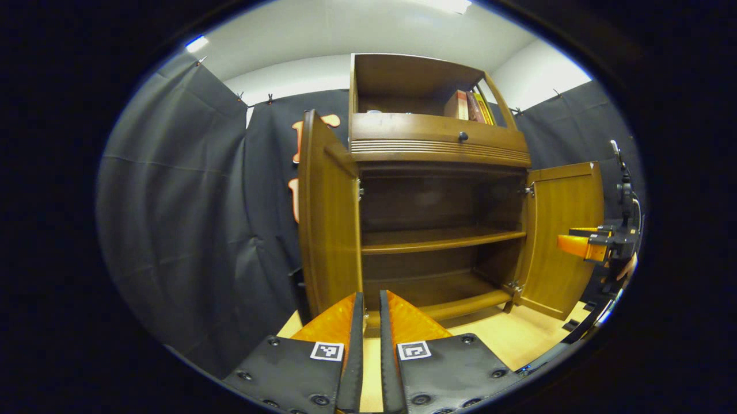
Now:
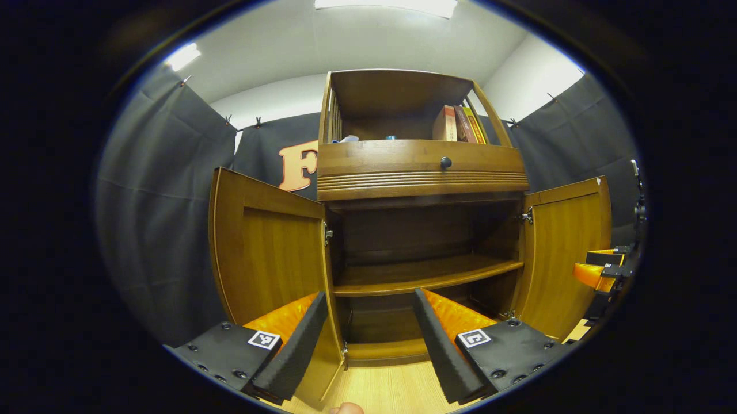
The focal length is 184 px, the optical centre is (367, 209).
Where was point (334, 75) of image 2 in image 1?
[357, 56]
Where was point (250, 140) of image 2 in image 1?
[262, 115]
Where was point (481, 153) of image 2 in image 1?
[491, 132]
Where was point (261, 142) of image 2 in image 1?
[273, 117]
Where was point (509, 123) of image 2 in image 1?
[514, 111]
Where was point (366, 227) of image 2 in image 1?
[381, 196]
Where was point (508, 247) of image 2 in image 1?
[511, 219]
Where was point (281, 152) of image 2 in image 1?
[295, 126]
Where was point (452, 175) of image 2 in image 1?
[467, 147]
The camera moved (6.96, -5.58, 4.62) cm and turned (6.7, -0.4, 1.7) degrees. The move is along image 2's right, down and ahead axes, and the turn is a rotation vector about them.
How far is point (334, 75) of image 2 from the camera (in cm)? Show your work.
Match in image 1: (357, 56)
Lens distortion: too large to triangulate
Depth by eye ≈ 54.5 cm
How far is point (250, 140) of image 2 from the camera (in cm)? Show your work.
Match in image 1: (262, 115)
Lens distortion: too large to triangulate
Depth by eye ≈ 99.8 cm
